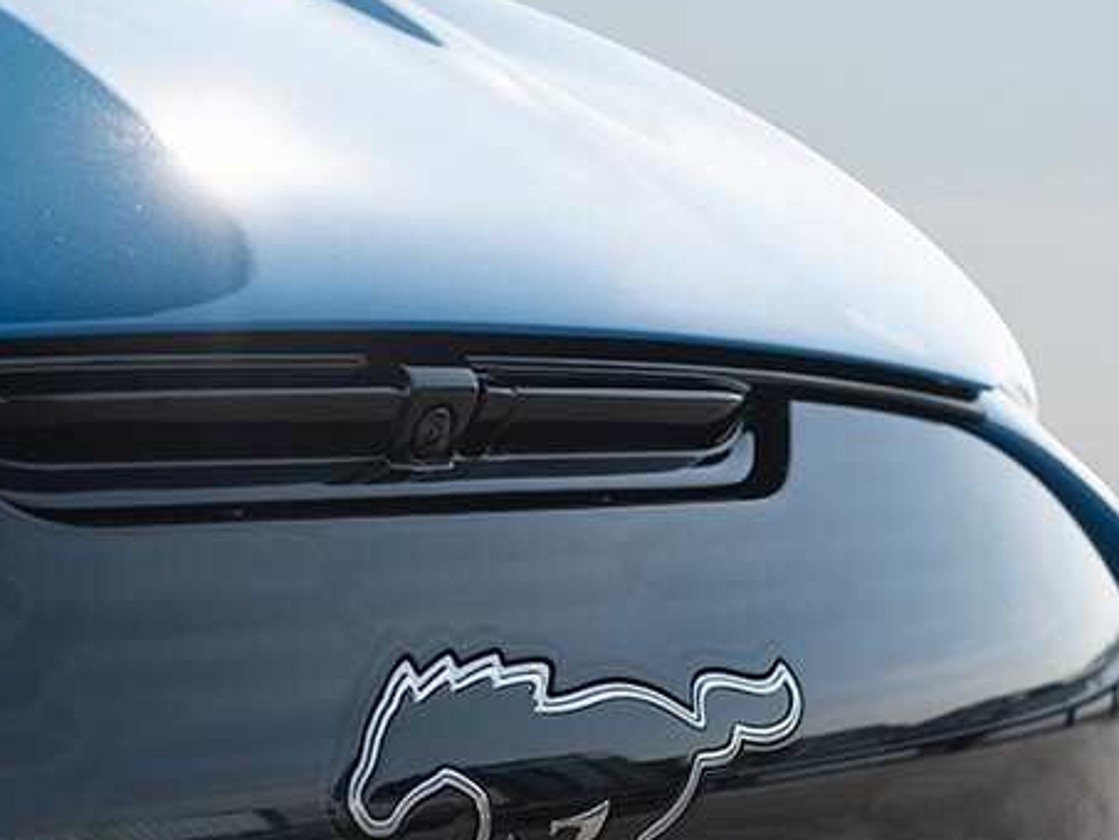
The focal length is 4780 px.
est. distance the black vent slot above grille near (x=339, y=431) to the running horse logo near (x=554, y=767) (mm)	155
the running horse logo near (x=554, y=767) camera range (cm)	182.8
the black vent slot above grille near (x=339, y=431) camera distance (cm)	178.6
